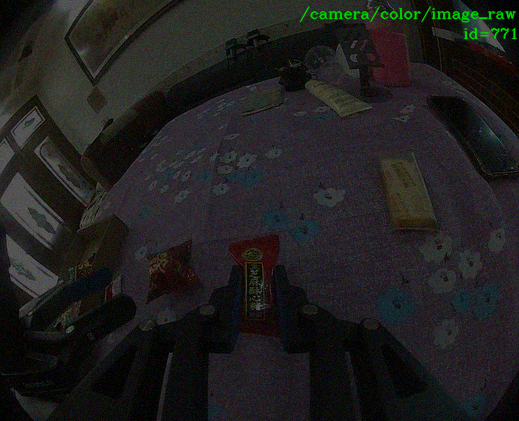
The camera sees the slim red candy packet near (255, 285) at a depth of 4.4 in.
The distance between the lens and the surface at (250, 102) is 14.9 in.
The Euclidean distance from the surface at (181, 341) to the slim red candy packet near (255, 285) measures 2.3 in.
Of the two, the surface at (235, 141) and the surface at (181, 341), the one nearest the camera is the surface at (181, 341).
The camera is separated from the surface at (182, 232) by 8.4 in.
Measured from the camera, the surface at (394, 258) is 4.3 in away.
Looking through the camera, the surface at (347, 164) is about 6.9 in away.
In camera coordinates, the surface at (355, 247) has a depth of 5.1 in.
